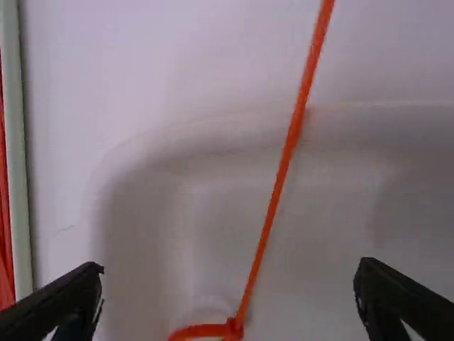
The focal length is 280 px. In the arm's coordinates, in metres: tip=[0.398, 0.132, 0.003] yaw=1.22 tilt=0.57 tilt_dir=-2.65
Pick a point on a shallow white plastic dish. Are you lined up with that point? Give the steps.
Shallow white plastic dish: at (175, 204)
Going straight down, the gripper lands at: (264, 242)
Offset right in the image ≈ -0.050 m
Offset up in the image ≈ 0.015 m
Image right, in the arm's axes = (cos(yaw), sin(yaw)) = (cos(1.22), sin(1.22)) = (0.344, 0.939)
Image up, in the arm's axes = (-sin(yaw), cos(yaw)) = (-0.939, 0.344)
Move = offset right × image right + offset up × image up = -0.050 × (0.344, 0.939) + 0.015 × (-0.939, 0.344) = (-0.031, -0.042) m
New position = tip + move = (0.398, 0.132) + (-0.031, -0.042) = (0.367, 0.090) m
Distance to move = √((-0.031)² + (-0.042)²) = 0.052 m
Lined up (within 0.02 m)? 0.052 ≥ 0.02, so no
